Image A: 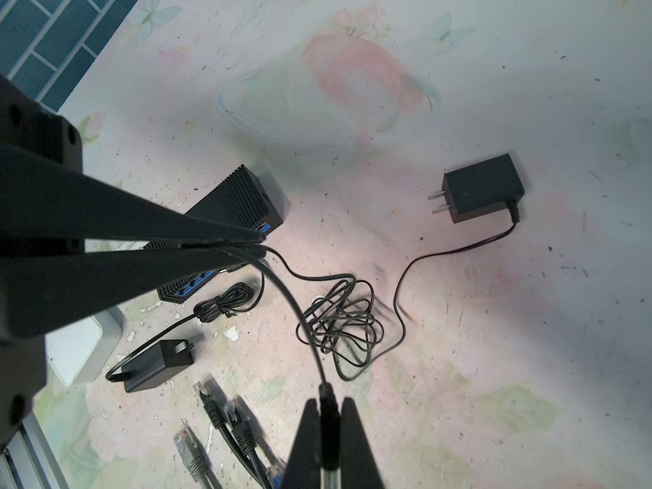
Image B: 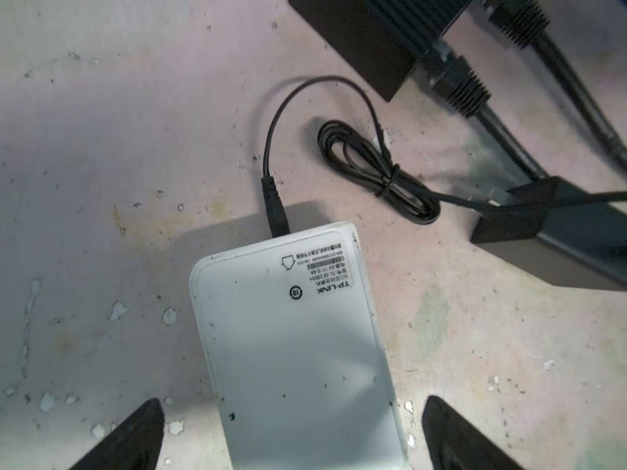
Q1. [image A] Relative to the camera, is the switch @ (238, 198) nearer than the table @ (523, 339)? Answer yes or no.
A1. no

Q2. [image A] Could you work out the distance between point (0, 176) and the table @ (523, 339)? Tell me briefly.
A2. Best guess: 10.8 inches.

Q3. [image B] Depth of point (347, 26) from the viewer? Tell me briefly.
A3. It's about 4.9 inches away.

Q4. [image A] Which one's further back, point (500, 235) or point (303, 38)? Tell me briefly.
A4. Point (303, 38), by depth.

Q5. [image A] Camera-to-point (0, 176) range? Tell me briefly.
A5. The depth is 2.6 inches.

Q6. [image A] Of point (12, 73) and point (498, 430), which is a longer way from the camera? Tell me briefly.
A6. Farther: point (12, 73)

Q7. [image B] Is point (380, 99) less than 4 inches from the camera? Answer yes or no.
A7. no

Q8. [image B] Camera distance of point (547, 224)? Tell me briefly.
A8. 4.4 inches.

